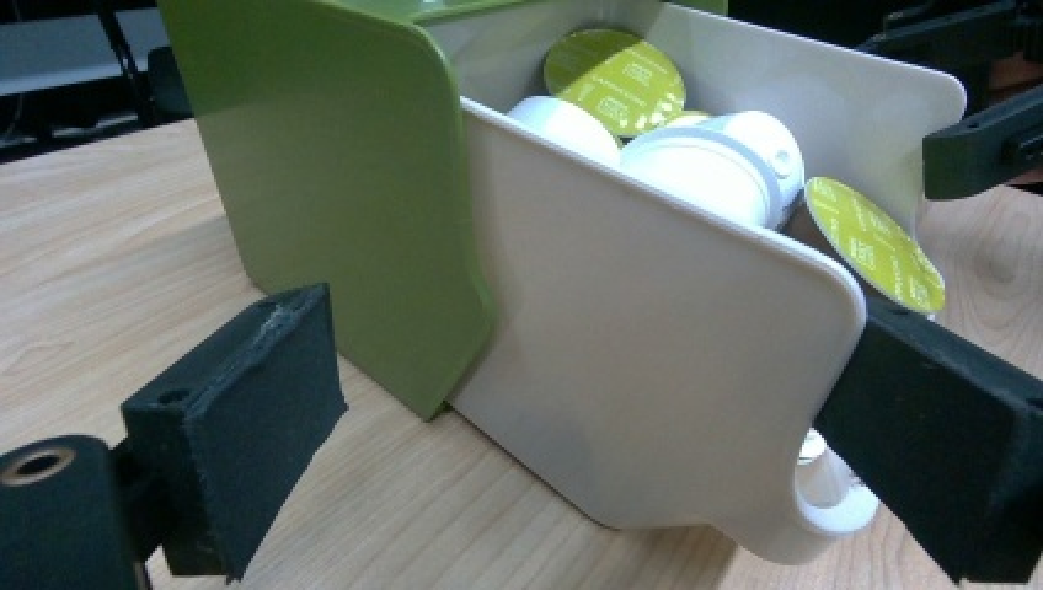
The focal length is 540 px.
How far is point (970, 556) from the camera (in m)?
0.061
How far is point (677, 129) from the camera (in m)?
0.173
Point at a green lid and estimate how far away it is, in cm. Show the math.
Pixel: (611, 72)
Edges: (560, 42), (676, 117)
Span in pixels = √((676 - 560)² + (117 - 42)²) = 138 px
True span ≈ 5.1 cm
Distance from the camera = focal length · true span / span in pixels = 540 · 5.1 / 138 = 20.0 cm
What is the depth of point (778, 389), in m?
0.086
